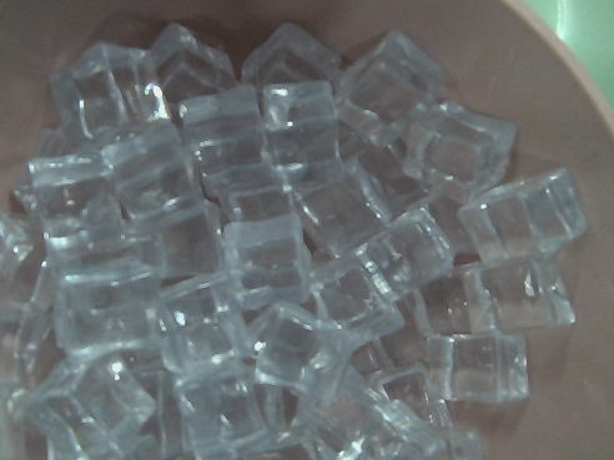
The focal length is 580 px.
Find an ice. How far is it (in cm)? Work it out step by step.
Position in the image: (529, 217)
Edges: (512, 183), (532, 254)
Size in pixels = sqrt((532 - 512)^2 + (254 - 183)^2) = 74 px
Physical size: about 2.1 cm
Distance from the camera = focal length * physical size / size in pixels = 580 * 2.1 / 74 = 16.5 cm
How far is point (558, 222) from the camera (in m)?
0.160
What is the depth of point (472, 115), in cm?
17.0
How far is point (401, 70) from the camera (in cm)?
16.7
